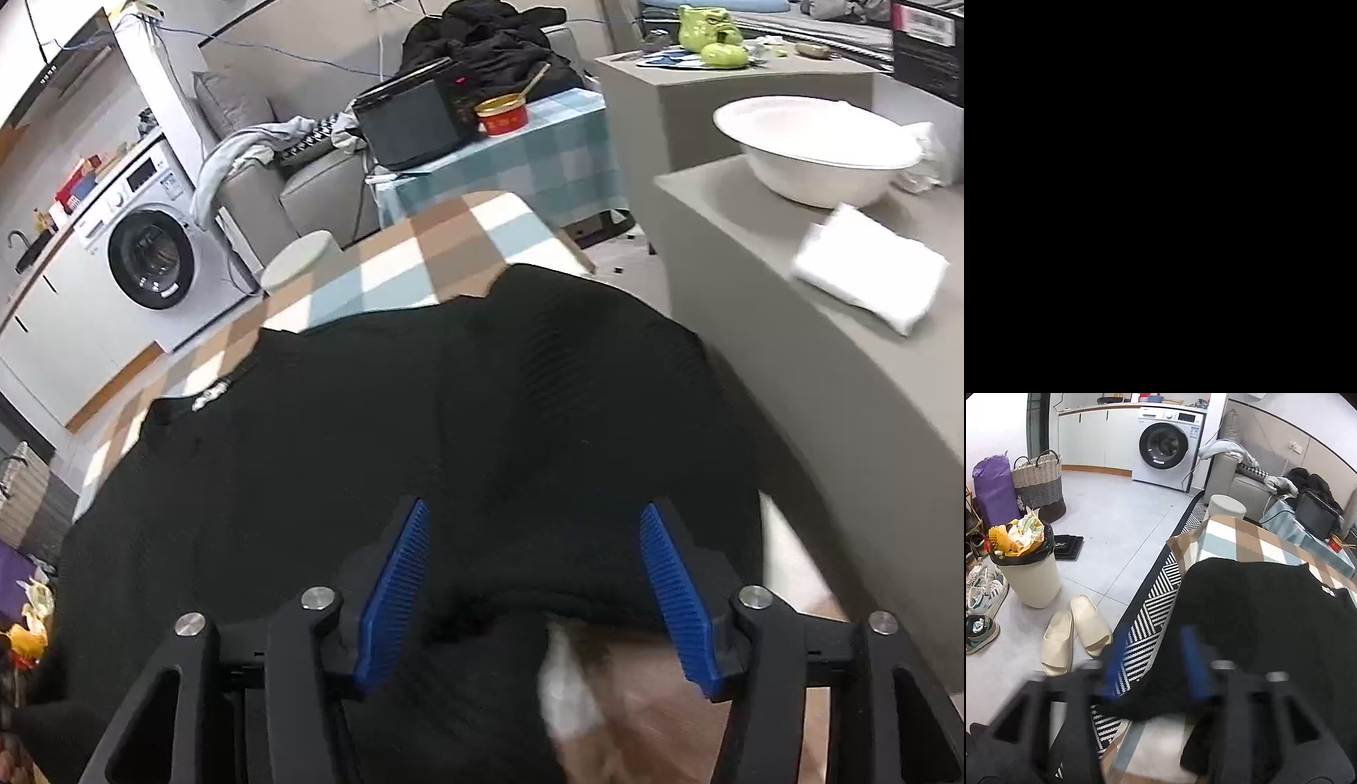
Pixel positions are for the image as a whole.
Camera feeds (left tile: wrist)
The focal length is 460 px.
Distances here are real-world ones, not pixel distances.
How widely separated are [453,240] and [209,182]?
1.51 metres

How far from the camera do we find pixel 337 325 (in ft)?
1.34

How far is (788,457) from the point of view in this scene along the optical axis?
0.25 meters

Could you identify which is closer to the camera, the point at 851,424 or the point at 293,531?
the point at 851,424

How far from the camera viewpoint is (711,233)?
25.8 centimetres

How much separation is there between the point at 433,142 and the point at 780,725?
3.809ft

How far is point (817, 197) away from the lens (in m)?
0.22

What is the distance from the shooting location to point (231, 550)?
0.28 meters

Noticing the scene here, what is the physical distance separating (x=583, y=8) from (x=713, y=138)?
246.1 centimetres

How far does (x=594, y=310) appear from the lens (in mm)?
298

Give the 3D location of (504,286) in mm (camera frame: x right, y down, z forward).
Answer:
(16, -78, 337)

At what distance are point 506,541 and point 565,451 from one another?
58mm

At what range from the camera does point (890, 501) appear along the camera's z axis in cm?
15.9

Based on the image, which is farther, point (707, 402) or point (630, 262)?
point (630, 262)

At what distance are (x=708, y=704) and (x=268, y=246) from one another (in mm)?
1940

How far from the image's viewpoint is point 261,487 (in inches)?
12.14

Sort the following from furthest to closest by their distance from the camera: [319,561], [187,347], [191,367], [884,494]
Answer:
[187,347], [191,367], [319,561], [884,494]

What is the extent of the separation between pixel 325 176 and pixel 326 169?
1.09 inches

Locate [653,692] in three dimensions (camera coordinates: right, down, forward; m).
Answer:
(0.069, 0.128, 0.154)

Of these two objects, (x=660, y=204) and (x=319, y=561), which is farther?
(x=660, y=204)

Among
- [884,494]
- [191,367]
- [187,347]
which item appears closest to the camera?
[884,494]

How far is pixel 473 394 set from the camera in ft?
0.93

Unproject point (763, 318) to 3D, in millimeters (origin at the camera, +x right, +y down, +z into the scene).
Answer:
(166, -45, 233)
